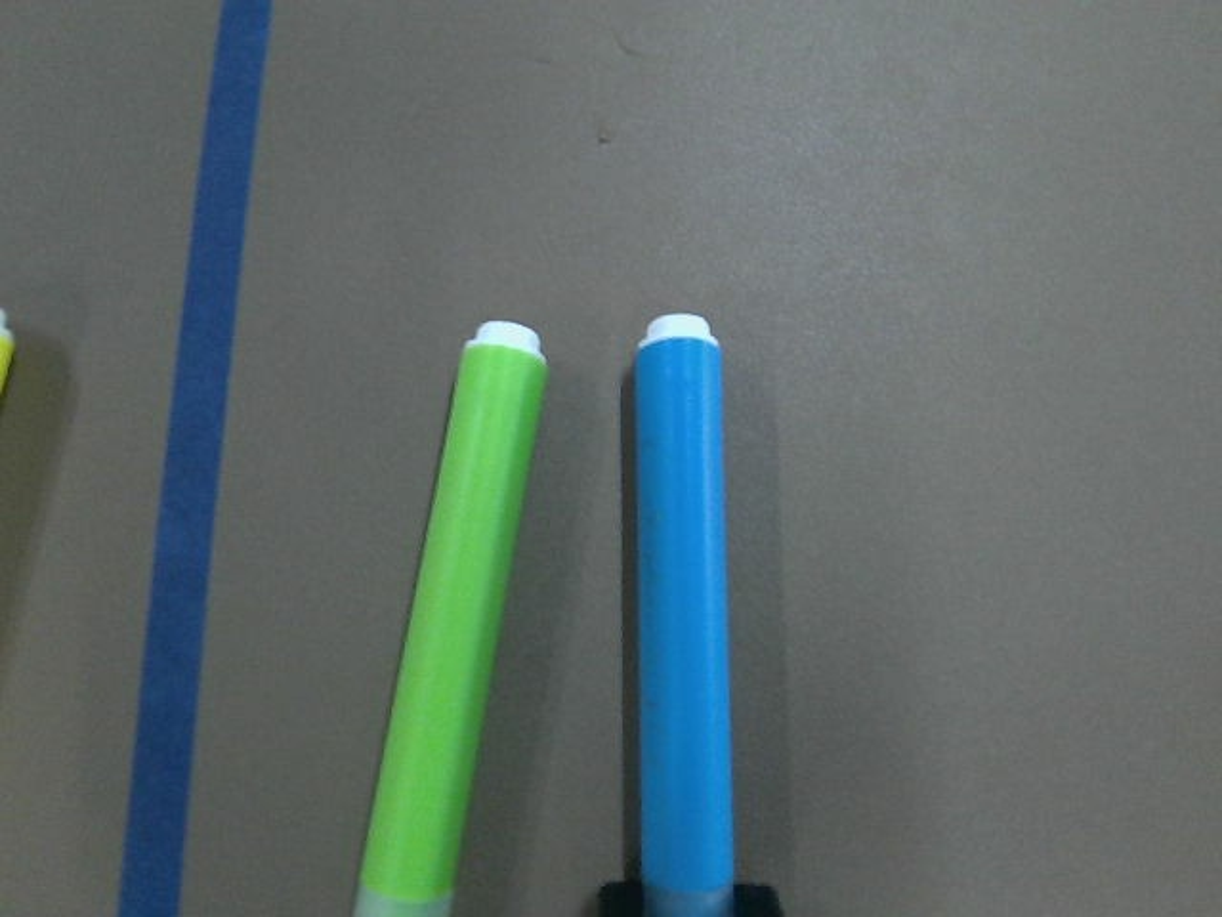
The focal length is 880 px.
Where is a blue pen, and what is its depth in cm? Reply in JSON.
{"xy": [680, 478], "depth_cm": 14.8}
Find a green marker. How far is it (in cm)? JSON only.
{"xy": [409, 868], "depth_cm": 13.7}
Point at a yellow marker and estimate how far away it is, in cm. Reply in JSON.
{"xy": [6, 335], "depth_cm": 15.7}
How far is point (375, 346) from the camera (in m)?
0.167
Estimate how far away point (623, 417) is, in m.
0.167
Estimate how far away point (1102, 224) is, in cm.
17.8
